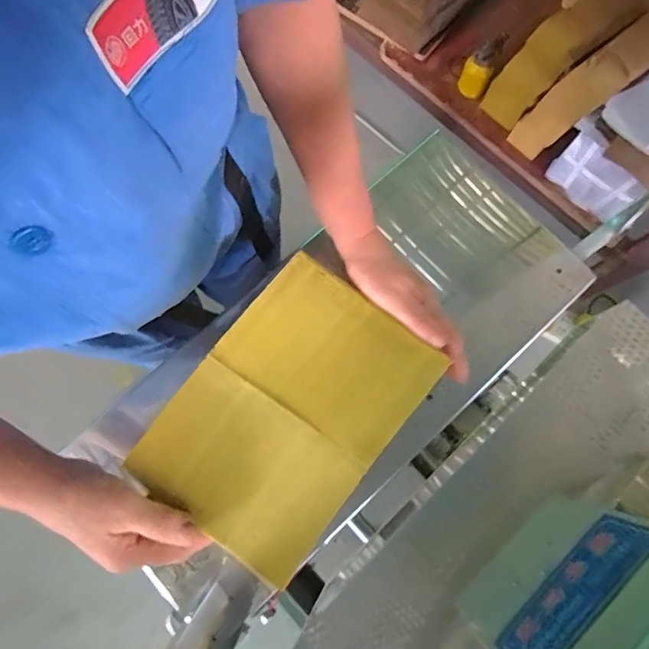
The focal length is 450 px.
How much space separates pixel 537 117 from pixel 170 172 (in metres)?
0.94

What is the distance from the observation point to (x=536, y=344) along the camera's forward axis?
1.28m

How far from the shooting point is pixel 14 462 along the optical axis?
1.084 ft

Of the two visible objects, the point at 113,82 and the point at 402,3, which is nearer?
the point at 113,82

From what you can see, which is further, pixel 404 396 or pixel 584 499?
pixel 584 499

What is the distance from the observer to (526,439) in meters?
1.07

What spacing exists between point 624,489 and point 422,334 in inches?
32.23

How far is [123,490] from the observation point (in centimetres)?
33.8

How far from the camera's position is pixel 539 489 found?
102.9cm

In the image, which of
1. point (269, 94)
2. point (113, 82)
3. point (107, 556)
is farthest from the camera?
point (269, 94)

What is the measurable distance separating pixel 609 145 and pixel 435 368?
681 mm

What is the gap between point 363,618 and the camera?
95.0cm

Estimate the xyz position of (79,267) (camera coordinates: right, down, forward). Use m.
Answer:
(-0.120, -0.028, 0.221)

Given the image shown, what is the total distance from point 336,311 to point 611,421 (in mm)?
856

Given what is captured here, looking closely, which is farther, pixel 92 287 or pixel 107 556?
pixel 107 556

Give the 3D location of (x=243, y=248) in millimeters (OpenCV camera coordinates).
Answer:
(-105, -99, 588)

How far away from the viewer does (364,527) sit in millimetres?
645

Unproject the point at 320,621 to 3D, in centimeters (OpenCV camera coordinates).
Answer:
(-0.8, 59.6, 90.5)

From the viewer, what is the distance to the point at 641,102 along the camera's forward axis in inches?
31.06

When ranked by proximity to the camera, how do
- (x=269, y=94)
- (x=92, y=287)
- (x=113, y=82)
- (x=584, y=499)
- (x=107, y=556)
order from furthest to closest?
(x=584, y=499) > (x=269, y=94) > (x=107, y=556) > (x=92, y=287) > (x=113, y=82)

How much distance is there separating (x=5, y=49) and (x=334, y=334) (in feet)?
0.92

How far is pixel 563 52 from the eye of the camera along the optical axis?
2.618ft

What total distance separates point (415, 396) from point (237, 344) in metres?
0.15
